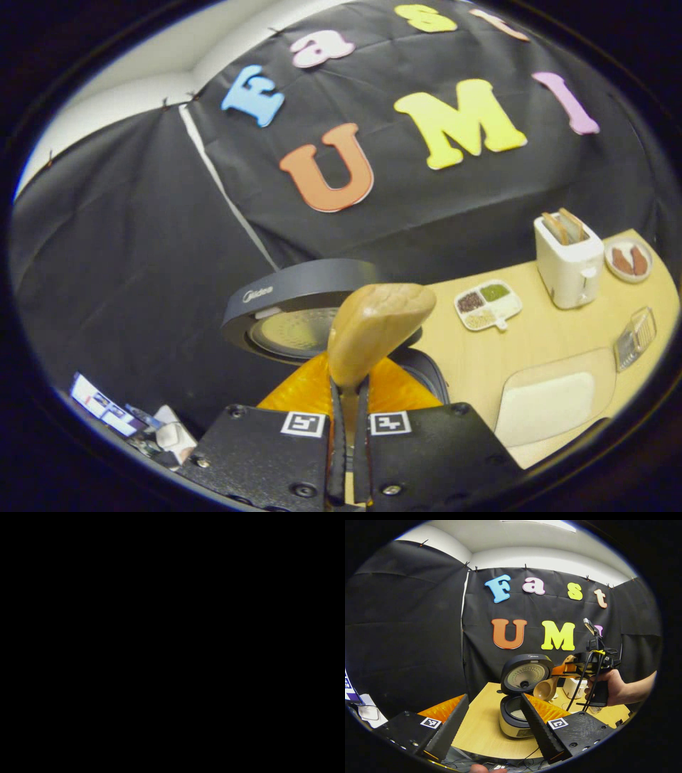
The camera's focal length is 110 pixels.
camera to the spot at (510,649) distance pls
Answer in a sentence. The distance between the lens and the spot at (510,649) is 0.982 metres.
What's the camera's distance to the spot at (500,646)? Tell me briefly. The scene depth at the spot at (500,646) is 0.982 metres.
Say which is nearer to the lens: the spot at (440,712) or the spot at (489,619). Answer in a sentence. In this photo, of the spot at (440,712) and the spot at (489,619), the one closer to the camera is the spot at (440,712).
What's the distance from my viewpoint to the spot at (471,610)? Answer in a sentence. Measured from the camera, the spot at (471,610) is 0.951 metres away.
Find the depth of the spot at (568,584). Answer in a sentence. The distance between the lens and the spot at (568,584) is 0.901 metres.
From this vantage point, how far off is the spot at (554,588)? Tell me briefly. The depth of the spot at (554,588) is 0.926 metres.
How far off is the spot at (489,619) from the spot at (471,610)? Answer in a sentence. The actual distance between the spot at (471,610) and the spot at (489,619) is close to 0.208 metres.
